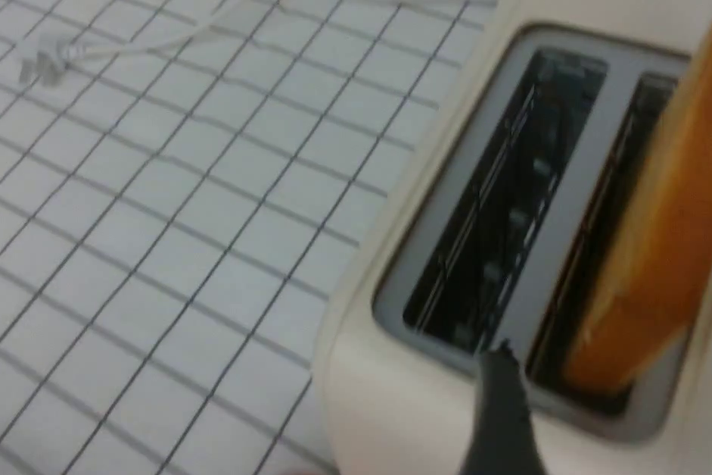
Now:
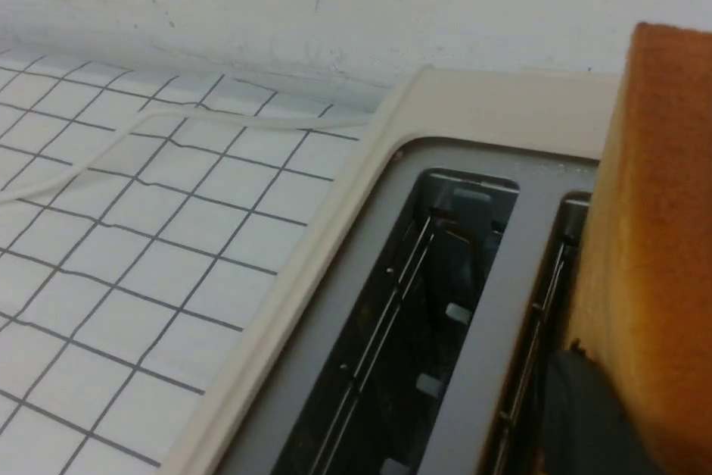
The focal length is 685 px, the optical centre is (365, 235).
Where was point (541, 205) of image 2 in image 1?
[624, 83]
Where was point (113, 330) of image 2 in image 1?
[240, 170]
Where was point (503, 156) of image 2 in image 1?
[600, 43]
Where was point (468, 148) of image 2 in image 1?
[573, 35]
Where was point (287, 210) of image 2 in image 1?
[381, 78]
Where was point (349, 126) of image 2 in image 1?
[442, 1]
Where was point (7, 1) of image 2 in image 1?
out of view
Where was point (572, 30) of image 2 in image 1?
out of view
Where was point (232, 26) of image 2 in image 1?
out of view
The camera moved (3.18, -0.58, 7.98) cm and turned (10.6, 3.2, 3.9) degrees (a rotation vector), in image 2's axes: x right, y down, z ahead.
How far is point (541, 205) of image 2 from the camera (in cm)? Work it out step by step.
Same point in image 1: (624, 83)
Lens distortion: small
Corrected for the turn = (624, 83) rotated by (-10.6, -3.2, -3.9) degrees = (569, 199)
Shift in x = 569 - 541 = 28 px
Pixels from centre = 569 - 365 = 204 px
Depth = (focal length × move right - pixels from centre × move ahead) / shift = (685 × 3.18 - 204 × 7.98) / 28 = (2178.3 - 1627.92) / 28 = 550.38 / 28 = 19.7 cm
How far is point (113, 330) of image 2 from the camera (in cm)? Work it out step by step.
Same point in image 1: (240, 170)
Lens distortion: small
Corrected for the turn = (240, 170) rotated by (-10.6, -3.2, -3.9) degrees = (200, 307)
Shift in x = 200 - 113 = 87 px
Pixels from centre = 200 - 365 = -165 px
Depth = (focal length × move right - pixels from centre × move ahead) / shift = (685 × 3.18 - (-165) × 7.98) / 87 = (2178.3 - (-1316.7)) / 87 = 3495 / 87 = 40.2 cm
